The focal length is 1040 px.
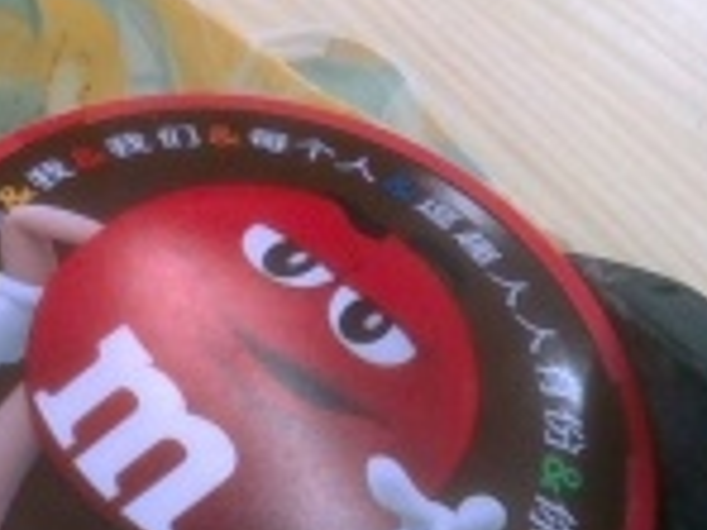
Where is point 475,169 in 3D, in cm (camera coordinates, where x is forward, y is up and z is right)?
(27.1, 2.4, 2.8)

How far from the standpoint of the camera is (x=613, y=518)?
82mm

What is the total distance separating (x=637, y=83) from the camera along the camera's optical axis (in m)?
0.315

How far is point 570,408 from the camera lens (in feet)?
0.283

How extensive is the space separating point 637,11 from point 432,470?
28.9 centimetres

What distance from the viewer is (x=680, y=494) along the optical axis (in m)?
0.085

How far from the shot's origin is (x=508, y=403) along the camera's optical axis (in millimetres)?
84

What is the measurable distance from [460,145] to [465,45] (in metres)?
0.043

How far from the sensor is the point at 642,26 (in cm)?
33.5

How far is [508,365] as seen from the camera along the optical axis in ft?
0.282

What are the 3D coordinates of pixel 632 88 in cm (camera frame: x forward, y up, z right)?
(31.4, 4.9, 7.5)

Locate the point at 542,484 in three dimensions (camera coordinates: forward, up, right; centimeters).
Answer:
(8.1, -1.6, 1.3)

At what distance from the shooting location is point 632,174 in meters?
0.288

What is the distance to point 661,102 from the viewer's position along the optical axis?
312mm

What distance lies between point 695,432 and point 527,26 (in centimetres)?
25.4
